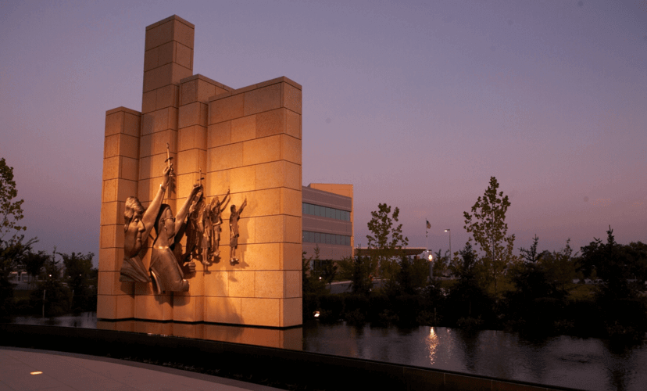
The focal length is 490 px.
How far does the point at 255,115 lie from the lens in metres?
15.4

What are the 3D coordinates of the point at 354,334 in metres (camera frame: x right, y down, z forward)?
(0.85, 3.81, 13.34)

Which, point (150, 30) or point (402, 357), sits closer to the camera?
point (402, 357)

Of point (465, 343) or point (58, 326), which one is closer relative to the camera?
point (465, 343)

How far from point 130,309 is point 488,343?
12.8 metres

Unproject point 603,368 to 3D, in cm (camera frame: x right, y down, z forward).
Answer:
(498, 308, 864)

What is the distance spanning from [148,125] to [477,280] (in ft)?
43.9

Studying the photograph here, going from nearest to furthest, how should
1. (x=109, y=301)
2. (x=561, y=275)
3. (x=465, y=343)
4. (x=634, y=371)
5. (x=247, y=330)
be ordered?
(x=634, y=371)
(x=465, y=343)
(x=247, y=330)
(x=109, y=301)
(x=561, y=275)

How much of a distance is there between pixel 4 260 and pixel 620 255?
2553cm

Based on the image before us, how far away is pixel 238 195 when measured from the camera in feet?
51.1

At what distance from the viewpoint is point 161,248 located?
16047mm

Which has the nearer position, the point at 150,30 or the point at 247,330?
the point at 247,330

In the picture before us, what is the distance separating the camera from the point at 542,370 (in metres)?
8.45

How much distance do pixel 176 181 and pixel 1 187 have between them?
10322mm

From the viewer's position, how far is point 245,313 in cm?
1509

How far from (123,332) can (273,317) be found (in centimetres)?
436

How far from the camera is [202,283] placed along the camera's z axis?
1636 centimetres

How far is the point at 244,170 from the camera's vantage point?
15.5 m

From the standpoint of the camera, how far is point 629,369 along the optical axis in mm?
8578

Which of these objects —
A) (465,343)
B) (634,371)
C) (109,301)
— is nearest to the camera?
(634,371)

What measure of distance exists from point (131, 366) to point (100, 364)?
2.90 ft

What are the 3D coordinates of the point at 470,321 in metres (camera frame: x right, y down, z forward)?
(4.60, 3.96, 15.24)

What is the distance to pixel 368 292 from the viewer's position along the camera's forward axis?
18.9 m
